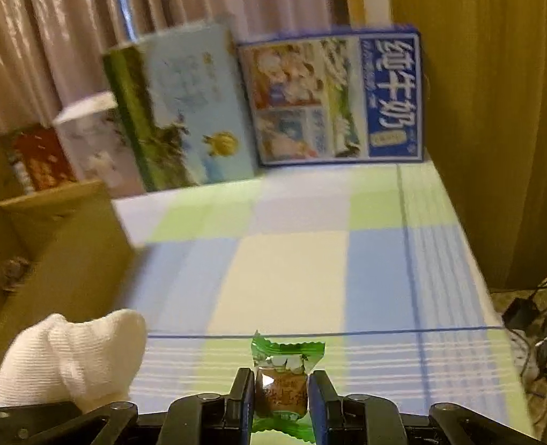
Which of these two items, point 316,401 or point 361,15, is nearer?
point 316,401

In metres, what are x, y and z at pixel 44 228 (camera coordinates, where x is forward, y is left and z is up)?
(0.544, 0.350, 0.001)

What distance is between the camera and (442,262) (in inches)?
17.59

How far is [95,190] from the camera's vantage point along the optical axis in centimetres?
47.5

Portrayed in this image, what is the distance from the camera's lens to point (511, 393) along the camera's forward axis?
0.950 ft

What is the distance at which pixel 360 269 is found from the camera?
46.2cm

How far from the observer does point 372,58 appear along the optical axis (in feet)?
1.86

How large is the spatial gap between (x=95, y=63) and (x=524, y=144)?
5.231 feet

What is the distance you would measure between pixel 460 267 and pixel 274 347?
36.5cm

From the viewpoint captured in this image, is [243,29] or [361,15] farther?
[243,29]

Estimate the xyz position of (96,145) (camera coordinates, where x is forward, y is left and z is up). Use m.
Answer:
(0.660, 0.314, 0.146)

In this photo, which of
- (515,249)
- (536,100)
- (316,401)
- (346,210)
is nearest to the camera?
(316,401)

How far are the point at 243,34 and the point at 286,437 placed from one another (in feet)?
4.62

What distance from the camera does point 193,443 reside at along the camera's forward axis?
6.9 cm

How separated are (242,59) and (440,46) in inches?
13.62

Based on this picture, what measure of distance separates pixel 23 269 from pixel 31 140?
11.00 inches

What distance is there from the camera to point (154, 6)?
132.8cm

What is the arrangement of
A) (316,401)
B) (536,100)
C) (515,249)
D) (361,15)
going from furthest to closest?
1. (361,15)
2. (515,249)
3. (536,100)
4. (316,401)

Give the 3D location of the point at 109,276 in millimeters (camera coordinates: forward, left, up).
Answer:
(490, 215, -66)

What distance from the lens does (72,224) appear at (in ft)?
1.37

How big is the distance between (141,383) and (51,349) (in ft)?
0.77

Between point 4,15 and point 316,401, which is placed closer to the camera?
point 316,401

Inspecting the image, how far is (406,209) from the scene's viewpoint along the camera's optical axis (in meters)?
0.55
